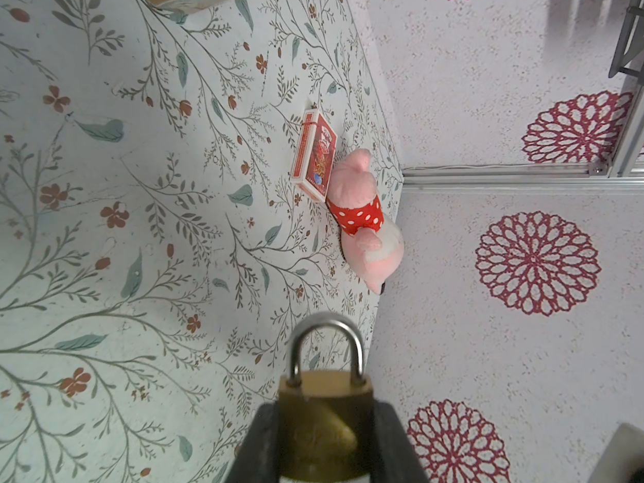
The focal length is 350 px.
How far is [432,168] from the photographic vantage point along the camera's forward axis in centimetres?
82.4

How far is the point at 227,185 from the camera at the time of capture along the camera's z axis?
30.8 cm

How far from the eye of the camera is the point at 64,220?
0.200 m

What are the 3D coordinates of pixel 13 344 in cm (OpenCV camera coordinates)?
(-16.0, 5.0, 18.4)

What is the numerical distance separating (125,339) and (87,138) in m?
0.124

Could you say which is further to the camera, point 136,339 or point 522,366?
point 522,366

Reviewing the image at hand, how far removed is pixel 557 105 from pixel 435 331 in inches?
17.55

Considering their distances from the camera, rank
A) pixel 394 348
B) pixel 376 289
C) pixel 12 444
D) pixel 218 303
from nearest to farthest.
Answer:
pixel 12 444 < pixel 218 303 < pixel 376 289 < pixel 394 348

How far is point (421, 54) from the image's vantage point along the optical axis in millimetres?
590

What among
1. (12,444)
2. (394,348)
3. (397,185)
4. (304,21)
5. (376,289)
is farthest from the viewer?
(397,185)

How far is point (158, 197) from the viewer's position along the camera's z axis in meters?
0.250

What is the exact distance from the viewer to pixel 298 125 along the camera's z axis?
404mm

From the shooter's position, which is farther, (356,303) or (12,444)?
(356,303)

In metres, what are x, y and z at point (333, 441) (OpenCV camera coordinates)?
(0.003, 0.041, 0.079)

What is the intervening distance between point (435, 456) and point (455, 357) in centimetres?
16.0

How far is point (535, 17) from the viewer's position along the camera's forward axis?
0.489 metres

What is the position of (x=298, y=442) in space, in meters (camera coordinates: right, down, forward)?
(-0.005, 0.043, 0.081)

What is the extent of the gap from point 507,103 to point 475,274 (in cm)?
31.4

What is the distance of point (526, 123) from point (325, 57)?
43.4 centimetres

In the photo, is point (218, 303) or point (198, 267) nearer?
point (198, 267)

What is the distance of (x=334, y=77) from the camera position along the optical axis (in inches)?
18.67

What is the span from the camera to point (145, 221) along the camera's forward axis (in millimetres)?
243

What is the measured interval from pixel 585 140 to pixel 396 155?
352 mm
